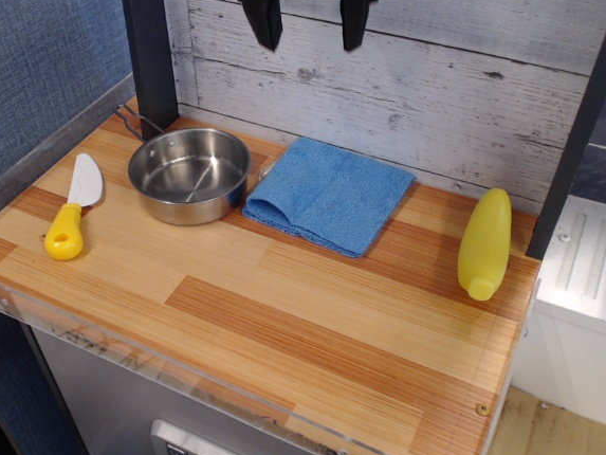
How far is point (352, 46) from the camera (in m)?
0.416
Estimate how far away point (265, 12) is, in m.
0.409
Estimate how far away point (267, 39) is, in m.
0.427
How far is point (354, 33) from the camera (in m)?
0.406
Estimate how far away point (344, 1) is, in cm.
38.6
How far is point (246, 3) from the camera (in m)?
0.403
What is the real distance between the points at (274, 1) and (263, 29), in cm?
2.3
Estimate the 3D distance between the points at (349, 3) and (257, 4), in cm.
5.8
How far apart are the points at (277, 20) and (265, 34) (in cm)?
2.3
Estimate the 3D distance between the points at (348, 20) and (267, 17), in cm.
5.3
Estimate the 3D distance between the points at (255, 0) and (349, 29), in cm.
6.1
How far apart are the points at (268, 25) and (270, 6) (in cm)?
1.3
